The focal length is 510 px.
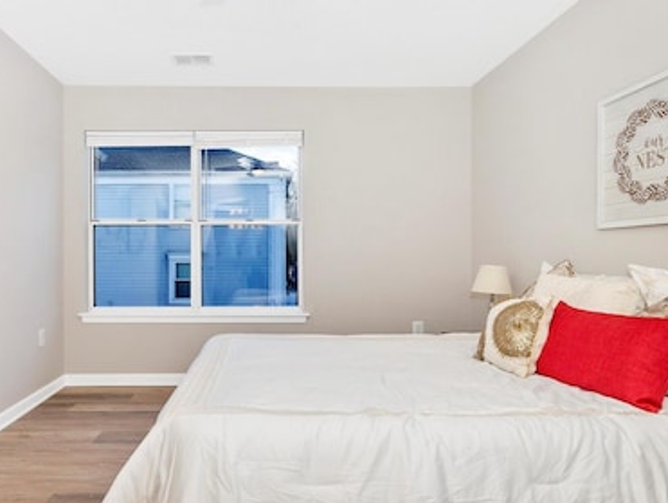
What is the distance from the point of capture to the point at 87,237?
13.7 feet

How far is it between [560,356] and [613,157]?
126 cm

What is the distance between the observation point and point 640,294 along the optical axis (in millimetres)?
2282

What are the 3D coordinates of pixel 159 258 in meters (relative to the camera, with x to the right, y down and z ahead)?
(-1.59, 0.06, 4.36)

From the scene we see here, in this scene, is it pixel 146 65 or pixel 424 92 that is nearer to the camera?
pixel 146 65

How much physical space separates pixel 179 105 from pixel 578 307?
3364 mm

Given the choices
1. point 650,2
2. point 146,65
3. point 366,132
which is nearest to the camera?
point 650,2

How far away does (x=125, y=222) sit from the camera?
429 centimetres

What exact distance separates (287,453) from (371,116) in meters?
3.50

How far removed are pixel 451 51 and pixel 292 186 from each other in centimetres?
163

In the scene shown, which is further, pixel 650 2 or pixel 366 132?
pixel 366 132

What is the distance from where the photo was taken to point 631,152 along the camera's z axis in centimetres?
272

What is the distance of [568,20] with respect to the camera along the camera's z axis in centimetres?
324

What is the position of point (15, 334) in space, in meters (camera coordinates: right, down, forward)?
(-2.23, 0.58, 3.25)

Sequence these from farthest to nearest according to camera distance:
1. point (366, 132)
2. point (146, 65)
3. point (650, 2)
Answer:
1. point (366, 132)
2. point (146, 65)
3. point (650, 2)

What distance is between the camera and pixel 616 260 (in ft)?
9.33

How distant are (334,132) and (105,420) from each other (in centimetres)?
291

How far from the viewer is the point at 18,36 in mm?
3124

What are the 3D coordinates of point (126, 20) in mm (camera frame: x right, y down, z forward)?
(-1308, -1447, 2996)

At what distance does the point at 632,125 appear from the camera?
8.88 feet

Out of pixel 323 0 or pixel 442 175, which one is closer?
pixel 323 0

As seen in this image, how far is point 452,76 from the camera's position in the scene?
4331 millimetres

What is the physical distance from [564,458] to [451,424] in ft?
1.07
